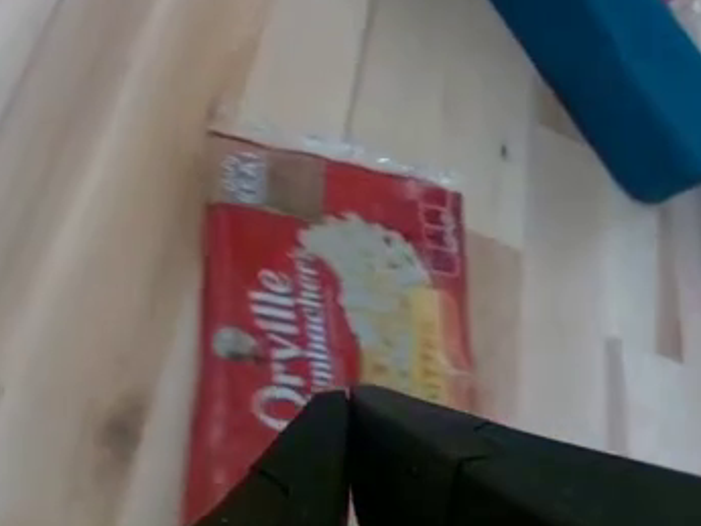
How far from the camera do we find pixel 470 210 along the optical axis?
29.7cm

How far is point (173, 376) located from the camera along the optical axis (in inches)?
8.00

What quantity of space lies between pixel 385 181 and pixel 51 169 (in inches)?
5.10

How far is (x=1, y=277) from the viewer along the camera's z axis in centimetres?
19.2

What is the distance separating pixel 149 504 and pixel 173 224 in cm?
9.5

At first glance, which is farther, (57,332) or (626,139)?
(626,139)

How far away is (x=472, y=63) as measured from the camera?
33.9 cm

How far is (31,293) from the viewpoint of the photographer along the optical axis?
19.4 cm

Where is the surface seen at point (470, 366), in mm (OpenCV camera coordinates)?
(45, 40, 254)

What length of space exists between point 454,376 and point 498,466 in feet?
0.616

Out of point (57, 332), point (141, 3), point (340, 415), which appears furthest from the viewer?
point (141, 3)

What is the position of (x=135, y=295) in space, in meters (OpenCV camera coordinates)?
(-0.070, 0.011, 0.209)

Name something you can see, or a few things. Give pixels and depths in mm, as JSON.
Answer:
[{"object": "bag", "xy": [328, 317], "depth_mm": 227}]

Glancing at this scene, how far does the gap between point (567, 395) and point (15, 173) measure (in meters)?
0.227

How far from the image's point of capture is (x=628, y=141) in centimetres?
33.3

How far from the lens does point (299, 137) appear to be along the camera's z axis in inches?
10.55

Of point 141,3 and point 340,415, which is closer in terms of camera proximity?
point 340,415

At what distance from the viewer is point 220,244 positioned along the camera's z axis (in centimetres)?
22.1
